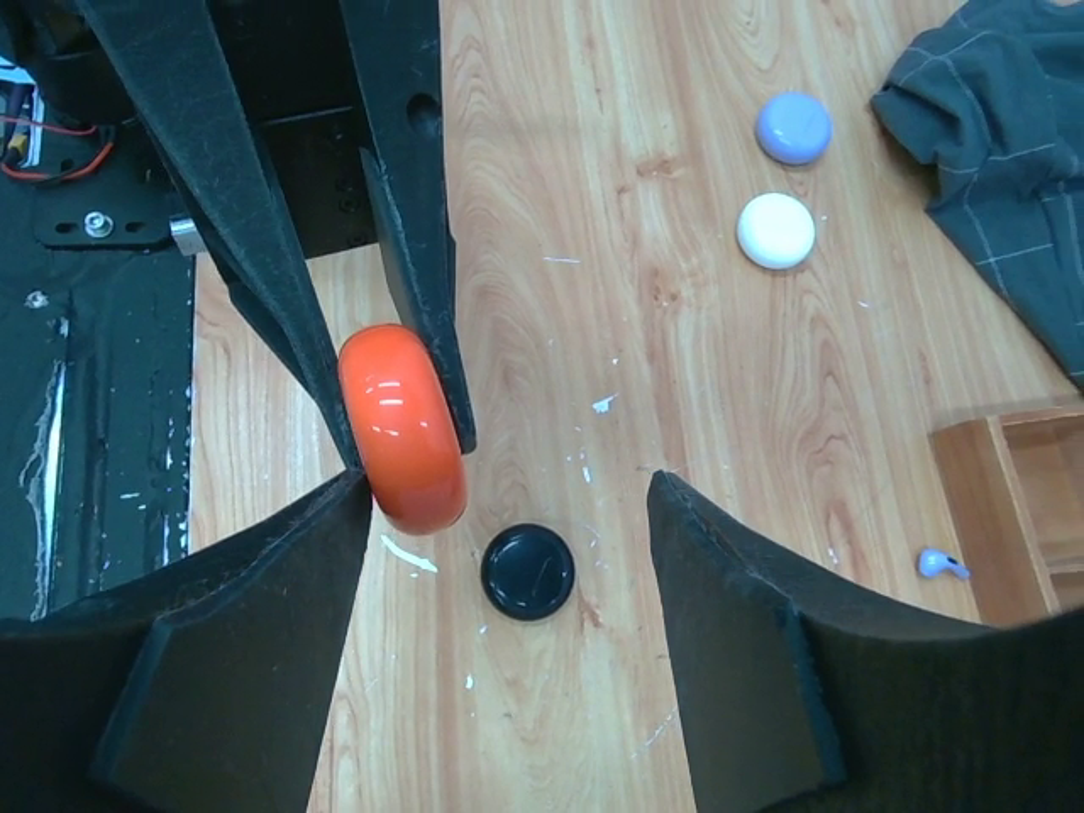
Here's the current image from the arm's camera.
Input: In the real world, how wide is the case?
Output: 2.1 cm
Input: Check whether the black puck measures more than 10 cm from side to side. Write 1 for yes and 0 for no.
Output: 0
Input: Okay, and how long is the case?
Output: 4.7 cm
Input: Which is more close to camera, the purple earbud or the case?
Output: the case
